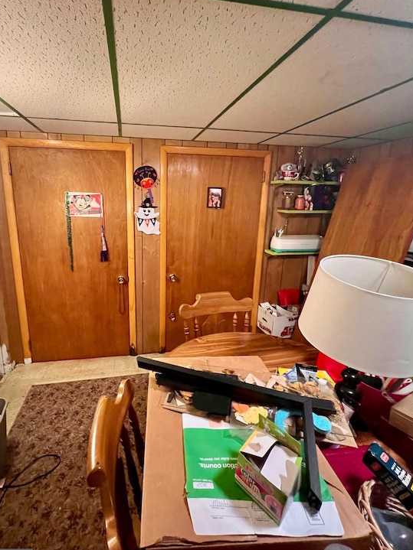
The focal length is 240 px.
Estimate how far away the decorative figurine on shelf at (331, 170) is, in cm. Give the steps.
Opposite edges: (334, 158), (334, 182)
Physical span ≈ 22.8 cm
Apparent span = 182 − 158 = 24 px
Distance from the camera = focal length × physical span / apparent span = 240 × 22.8 / 24 = 228.0 cm
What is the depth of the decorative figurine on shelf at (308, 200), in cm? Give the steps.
Opposite edges: (307, 187), (309, 210)
Physical span ≈ 22.2 cm
Apparent span = √((309 − 307)² + (210 − 187)²) = 23 px
Distance from the camera = focal length × physical span / apparent span = 240 × 22.2 / 23 = 231.7 cm
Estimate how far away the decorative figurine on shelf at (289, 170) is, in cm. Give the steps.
Opposite edges: (278, 172), (299, 172)
Physical span ≈ 18.6 cm
Apparent span = 299 − 278 = 21 px
Distance from the camera = focal length × physical span / apparent span = 240 × 18.6 / 21 = 212.6 cm
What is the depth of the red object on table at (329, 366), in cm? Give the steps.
Opposite edges: (316, 361), (341, 375)
Physical span ≈ 16.5 cm
Apparent span = √((341 − 316)² + (375 − 361)²) = 29 px
Distance from the camera = focal length × physical span / apparent span = 240 × 16.5 / 29 = 136.6 cm
